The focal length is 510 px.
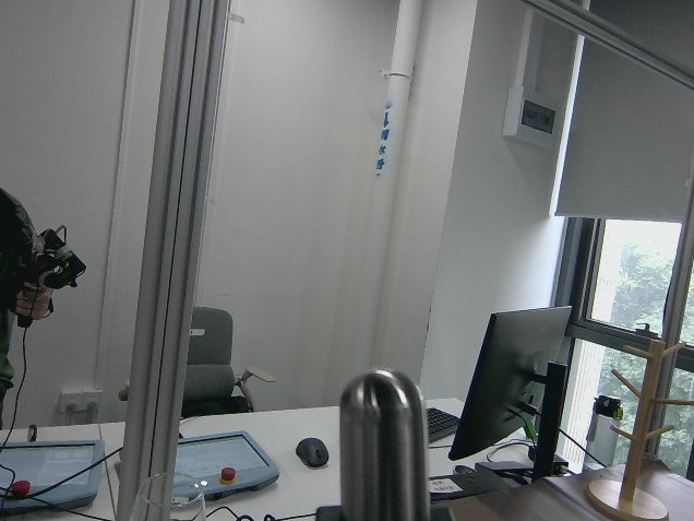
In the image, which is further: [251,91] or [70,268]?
[251,91]

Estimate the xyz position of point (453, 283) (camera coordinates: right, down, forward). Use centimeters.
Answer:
(53.6, 11.6, 255.7)

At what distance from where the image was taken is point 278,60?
2689 mm

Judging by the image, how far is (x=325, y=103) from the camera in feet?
9.353

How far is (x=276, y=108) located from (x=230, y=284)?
967mm

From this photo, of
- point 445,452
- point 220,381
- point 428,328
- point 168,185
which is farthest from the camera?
point 428,328

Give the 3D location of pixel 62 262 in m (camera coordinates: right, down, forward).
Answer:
(-0.667, 0.005, 1.192)

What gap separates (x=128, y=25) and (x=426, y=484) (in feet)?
8.813

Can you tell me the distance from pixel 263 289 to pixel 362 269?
561 mm

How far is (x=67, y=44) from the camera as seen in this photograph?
7.307 feet

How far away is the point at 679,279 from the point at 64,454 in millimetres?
1473

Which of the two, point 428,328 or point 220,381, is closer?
point 220,381

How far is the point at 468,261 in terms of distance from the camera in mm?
2597

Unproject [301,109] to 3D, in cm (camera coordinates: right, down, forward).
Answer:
(-24.8, -82.4, 278.4)

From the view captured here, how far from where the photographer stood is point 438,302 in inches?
99.08

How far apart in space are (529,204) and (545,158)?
27.7 cm

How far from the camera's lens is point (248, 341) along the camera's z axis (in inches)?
109.76

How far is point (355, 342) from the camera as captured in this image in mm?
2846

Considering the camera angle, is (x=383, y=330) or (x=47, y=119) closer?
(x=47, y=119)

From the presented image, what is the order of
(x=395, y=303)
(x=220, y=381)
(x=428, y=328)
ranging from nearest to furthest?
(x=220, y=381)
(x=428, y=328)
(x=395, y=303)

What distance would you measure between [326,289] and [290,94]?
1112 mm

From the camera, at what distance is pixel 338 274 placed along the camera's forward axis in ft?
9.923

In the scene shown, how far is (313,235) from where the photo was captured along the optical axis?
9.552ft
